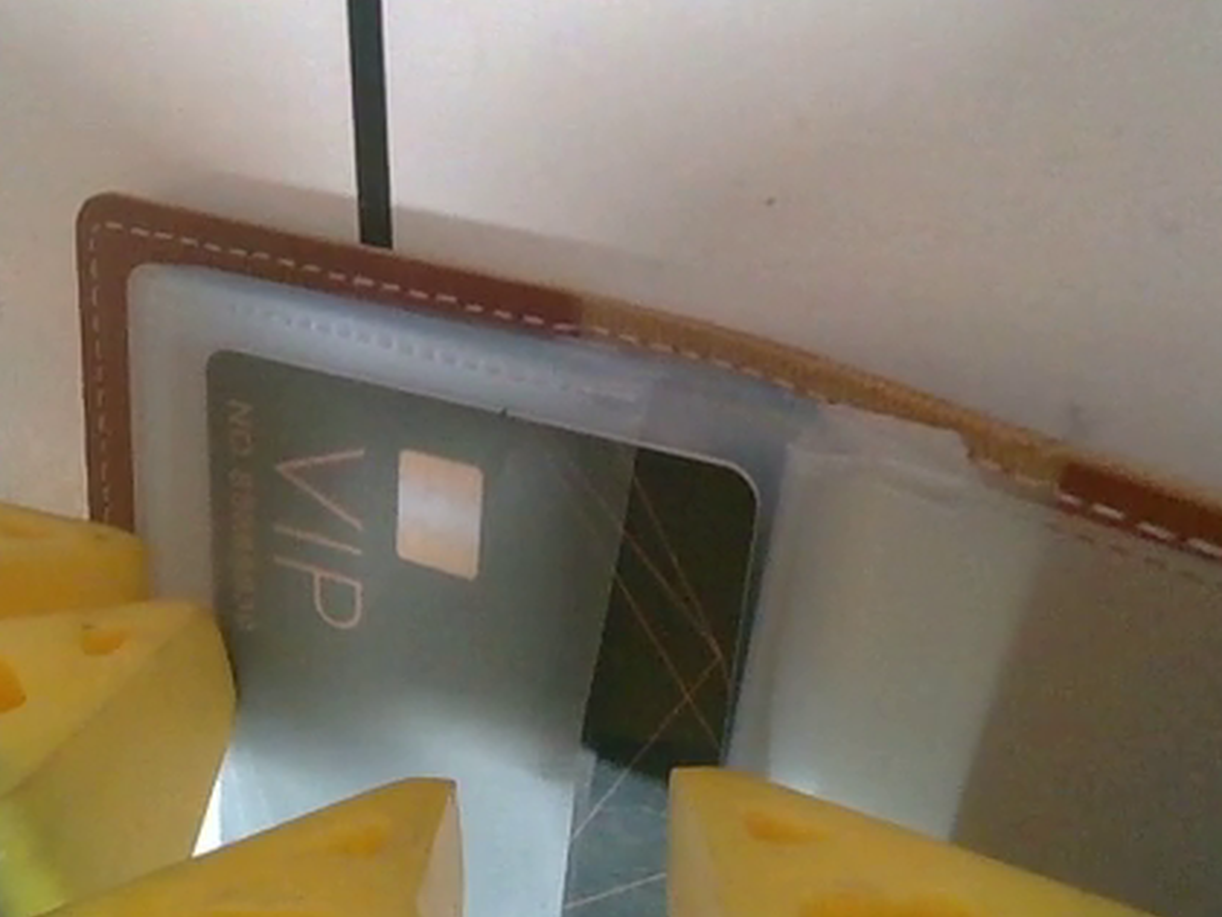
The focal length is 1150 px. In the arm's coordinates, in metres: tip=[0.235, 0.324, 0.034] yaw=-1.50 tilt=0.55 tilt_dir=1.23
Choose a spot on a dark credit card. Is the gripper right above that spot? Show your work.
Dark credit card: at (481, 574)
Spot straight below the gripper: (627, 763)
Error right in the image ≈ -0.014 m
Error up in the image ≈ 0.016 m
Image right, in the arm's axes = (cos(yaw), sin(yaw)) = (cos(-1.50), sin(-1.50)) = (0.071, -0.997)
Image up, in the arm's axes = (-sin(yaw), cos(yaw)) = (0.997, 0.071)
Move = error right × image right + error up × image up = -0.014 × (0.071, -0.997) + 0.016 × (0.997, 0.071) = (0.015, 0.015) m
New position = tip + move = (0.235, 0.324) + (0.015, 0.015) = (0.250, 0.339) m
Distance to move = √(0.015² + 0.015²) = 0.021 m
Lined up (within 0.02 m)? 0.021 ≥ 0.02, so no
